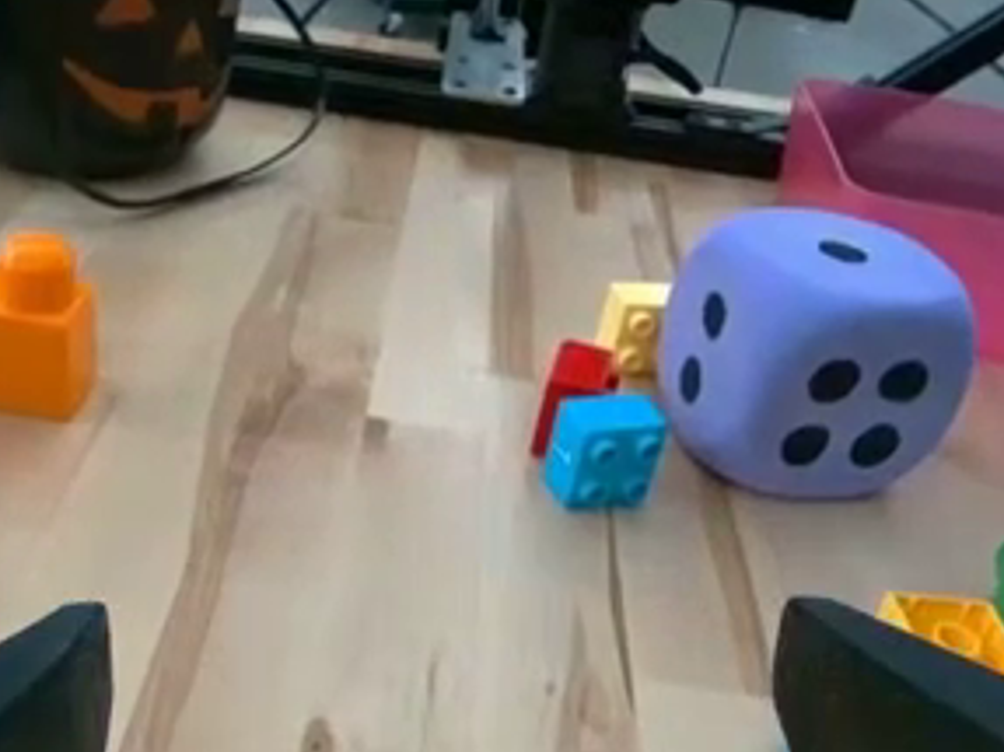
Which direction, left or right, would you tug the purple die at (820,313) to get it nearer the middle of the image? Answer in JSON.
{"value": "left"}
A person stands in front of the camera, facing it. Which of their hands, left or right, is nearer to the purple die at (820,313)? Answer in JSON.
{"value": "left"}
